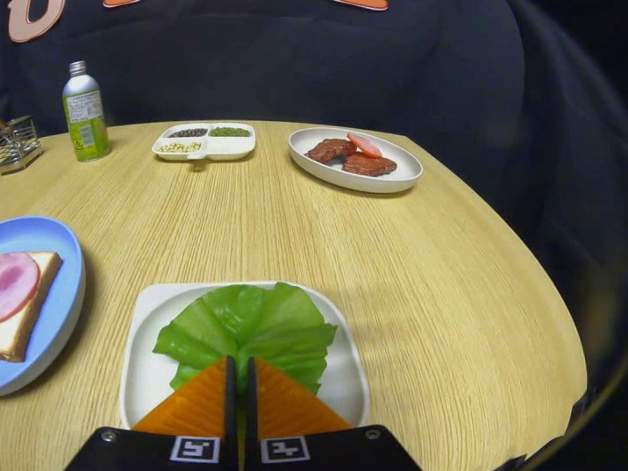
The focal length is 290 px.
What depth does the camera see the leafy greens at (244,326) at? Tell me briefly. Answer: I'd say 15.1 cm.
What depth does the camera see the wooden table at (446,269) at? Tell me briefly. Answer: I'd say 26.6 cm.
What depth does the camera see the green bottle at (85,113) at? Tell me briefly. Answer: I'd say 29.1 cm.
What depth does the camera see the divided dish at (204,142) at? Tell me briefly. Answer: I'd say 39.5 cm.
